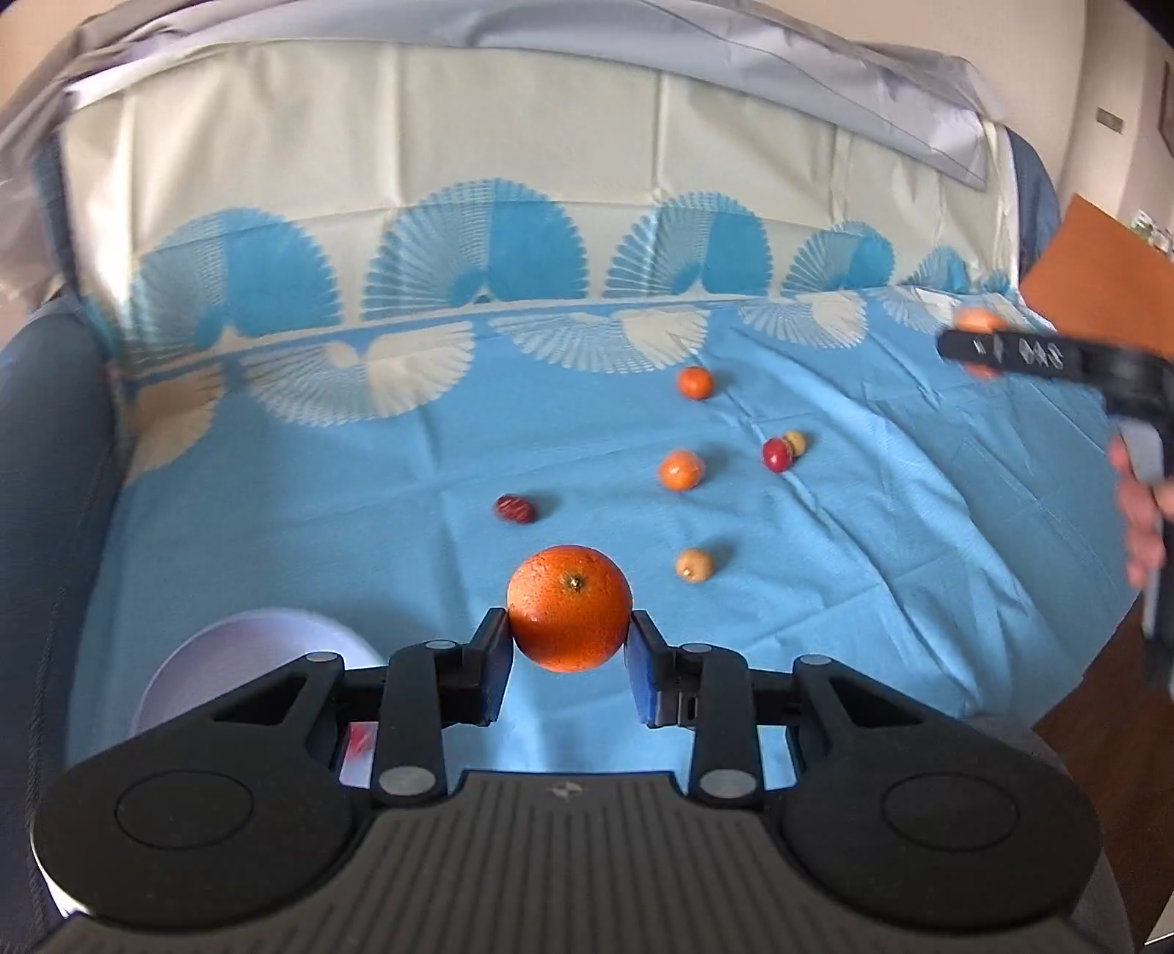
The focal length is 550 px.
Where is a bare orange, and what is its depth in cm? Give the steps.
Location: (569, 601)
Endpoints: (569, 545), (569, 672)
Size in pixels = 672 - 545 = 127 px
True size ≈ 3.4 cm
Depth = focal length * true size / size in pixels = 550 * 3.4 / 127 = 14.7 cm
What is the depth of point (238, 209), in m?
0.451
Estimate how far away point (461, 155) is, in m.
0.522
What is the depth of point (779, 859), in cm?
4.5
